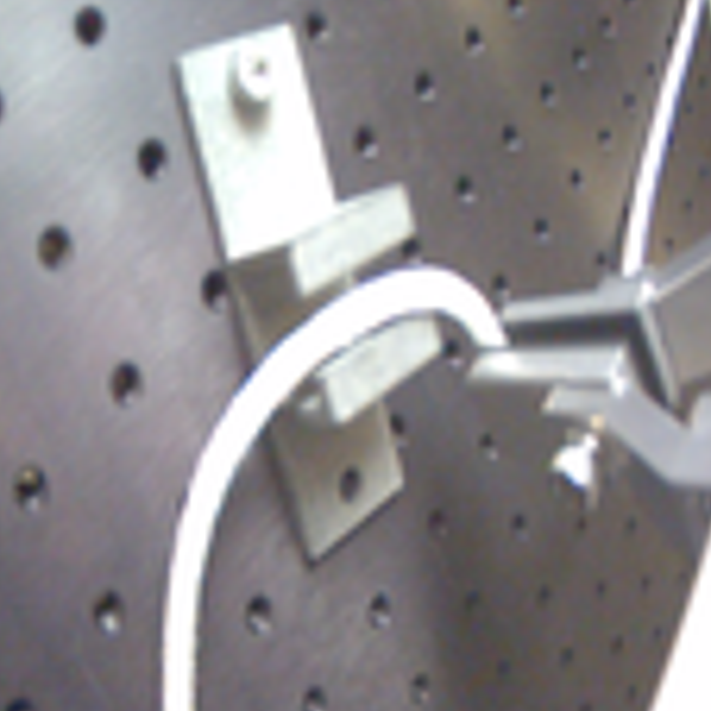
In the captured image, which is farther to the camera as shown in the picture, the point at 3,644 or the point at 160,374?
the point at 160,374

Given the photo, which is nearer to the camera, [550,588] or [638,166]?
[550,588]

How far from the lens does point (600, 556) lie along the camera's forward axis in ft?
0.721

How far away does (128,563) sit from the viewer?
0.123 meters

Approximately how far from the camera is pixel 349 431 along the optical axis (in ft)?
0.492

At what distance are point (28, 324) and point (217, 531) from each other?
50mm

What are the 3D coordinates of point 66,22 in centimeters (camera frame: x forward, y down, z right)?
(11.5, -4.9, -5.6)

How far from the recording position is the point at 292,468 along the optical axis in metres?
0.141

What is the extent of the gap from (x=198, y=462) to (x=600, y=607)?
0.518 feet

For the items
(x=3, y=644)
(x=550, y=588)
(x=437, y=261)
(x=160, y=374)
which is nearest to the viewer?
(x=3, y=644)

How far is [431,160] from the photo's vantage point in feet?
0.559

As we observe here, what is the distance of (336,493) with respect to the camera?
0.148 metres

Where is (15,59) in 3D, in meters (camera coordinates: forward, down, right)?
(0.109, -0.042, -0.064)

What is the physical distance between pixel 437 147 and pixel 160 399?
8.9 centimetres

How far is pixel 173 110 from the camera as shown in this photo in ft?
0.423

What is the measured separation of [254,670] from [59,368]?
65mm

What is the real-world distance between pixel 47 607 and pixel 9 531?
1.3 centimetres

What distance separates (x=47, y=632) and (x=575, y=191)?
0.183m

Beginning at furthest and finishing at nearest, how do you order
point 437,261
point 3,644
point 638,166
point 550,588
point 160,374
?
point 638,166, point 550,588, point 437,261, point 160,374, point 3,644

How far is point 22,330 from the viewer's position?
0.111m

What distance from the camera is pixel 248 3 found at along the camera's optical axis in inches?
5.46

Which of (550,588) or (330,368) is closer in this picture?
(330,368)

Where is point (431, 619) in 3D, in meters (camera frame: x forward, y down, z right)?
(0.171, 0.053, 0.020)
